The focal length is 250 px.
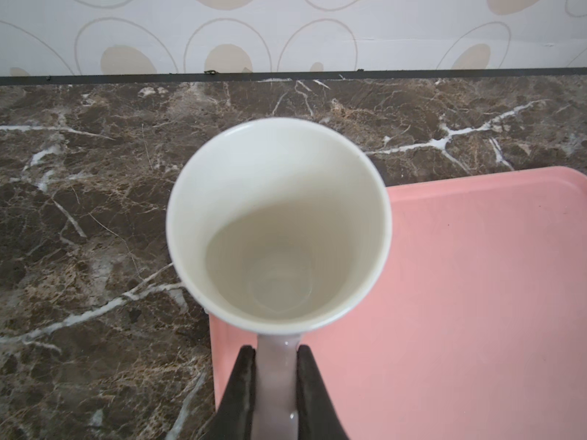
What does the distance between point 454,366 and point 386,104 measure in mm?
242

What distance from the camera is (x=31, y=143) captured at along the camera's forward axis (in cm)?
19.7

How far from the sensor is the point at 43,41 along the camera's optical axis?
0.226m

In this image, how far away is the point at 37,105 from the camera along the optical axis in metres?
0.212

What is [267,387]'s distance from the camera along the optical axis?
72mm

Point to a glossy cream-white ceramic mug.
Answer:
(279, 228)

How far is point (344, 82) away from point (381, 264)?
26.7 cm

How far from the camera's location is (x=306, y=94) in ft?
0.899

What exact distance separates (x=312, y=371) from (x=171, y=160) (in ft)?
0.667

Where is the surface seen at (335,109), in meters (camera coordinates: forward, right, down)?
(0.272, 0.044, -0.112)

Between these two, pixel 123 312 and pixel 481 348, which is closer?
pixel 123 312

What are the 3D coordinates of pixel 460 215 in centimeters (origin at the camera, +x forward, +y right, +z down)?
(23.7, 15.0, -0.4)

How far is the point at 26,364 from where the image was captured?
5.54 inches

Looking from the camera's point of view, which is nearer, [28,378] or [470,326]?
[28,378]

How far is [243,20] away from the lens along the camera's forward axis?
0.257 meters

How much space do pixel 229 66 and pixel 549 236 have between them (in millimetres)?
364

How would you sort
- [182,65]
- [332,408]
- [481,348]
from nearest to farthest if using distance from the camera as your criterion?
[332,408], [481,348], [182,65]

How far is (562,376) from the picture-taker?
195 mm
